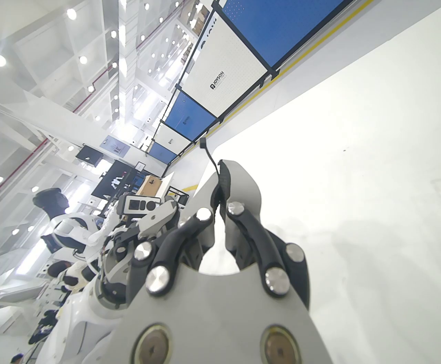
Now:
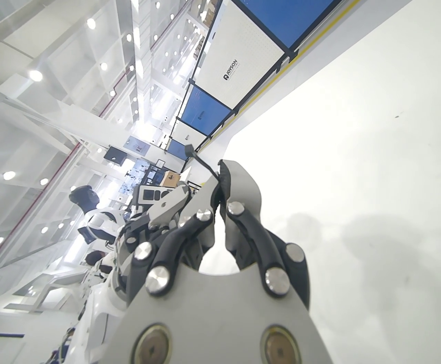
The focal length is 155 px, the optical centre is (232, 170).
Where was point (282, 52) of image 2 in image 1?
[265, 70]
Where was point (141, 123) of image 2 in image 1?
[121, 123]
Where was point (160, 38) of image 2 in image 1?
[147, 39]
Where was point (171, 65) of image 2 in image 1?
[158, 67]
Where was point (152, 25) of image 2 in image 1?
[139, 25]
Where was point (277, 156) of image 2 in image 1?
[254, 172]
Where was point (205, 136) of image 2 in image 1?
[189, 141]
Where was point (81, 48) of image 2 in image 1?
[59, 40]
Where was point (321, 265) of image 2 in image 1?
hidden
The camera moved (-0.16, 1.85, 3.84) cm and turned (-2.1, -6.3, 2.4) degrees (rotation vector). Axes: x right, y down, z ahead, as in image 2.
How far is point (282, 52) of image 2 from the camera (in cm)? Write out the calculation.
Match in image 1: (265, 70)
Lens distortion: small
Corrected for the turn = (265, 70) rotated by (2.1, 6.3, -2.4) degrees = (280, 57)
Disparity in y = 57 − 52 = 5 px, too small to triangulate
Depth by eye ≈ 178.3 cm
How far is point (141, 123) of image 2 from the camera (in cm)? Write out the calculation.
Match in image 1: (121, 123)
Lens distortion: small
Corrected for the turn = (121, 123) rotated by (2.1, 6.3, -2.4) degrees = (142, 124)
Disparity in x = 142 − 141 = 1 px, too small to triangulate
Depth by eye ≈ 526.5 cm
